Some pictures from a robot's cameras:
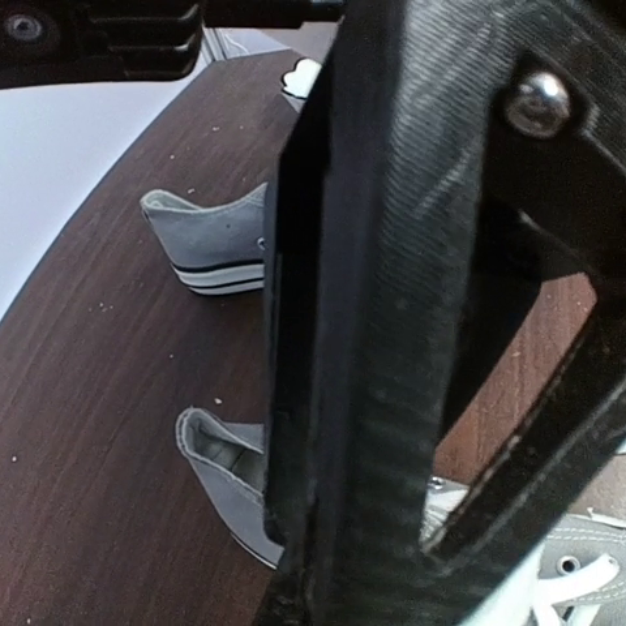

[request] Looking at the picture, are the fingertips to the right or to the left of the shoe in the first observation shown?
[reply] right
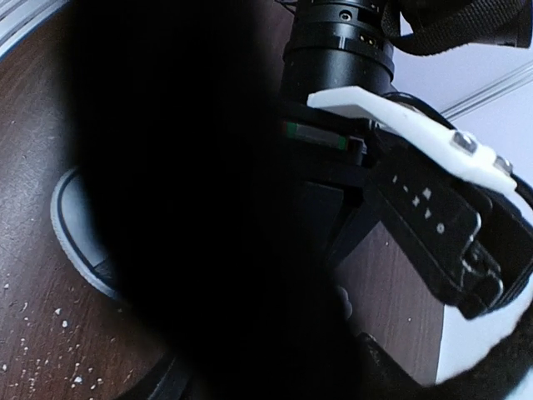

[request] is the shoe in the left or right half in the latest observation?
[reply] left
